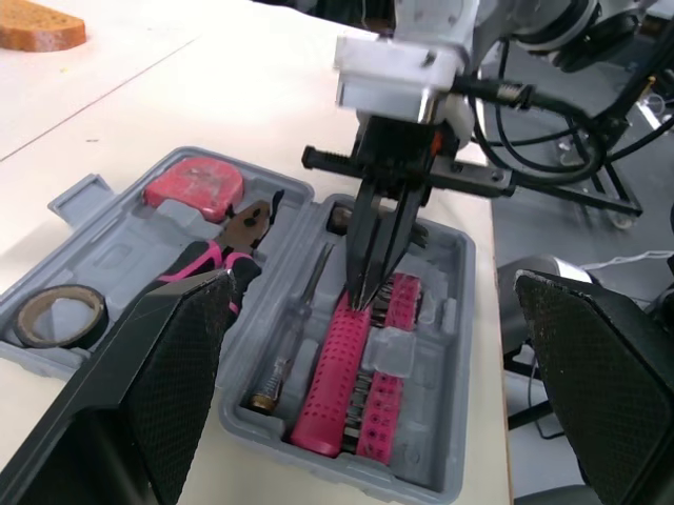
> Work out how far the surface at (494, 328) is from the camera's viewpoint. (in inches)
10.9 in
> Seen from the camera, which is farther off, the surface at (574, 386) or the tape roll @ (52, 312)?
the tape roll @ (52, 312)
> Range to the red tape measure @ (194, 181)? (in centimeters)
30.1 cm
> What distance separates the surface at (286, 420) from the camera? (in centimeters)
20.2 cm
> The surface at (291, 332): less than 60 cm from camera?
yes
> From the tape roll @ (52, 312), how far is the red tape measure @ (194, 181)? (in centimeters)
12.6 cm
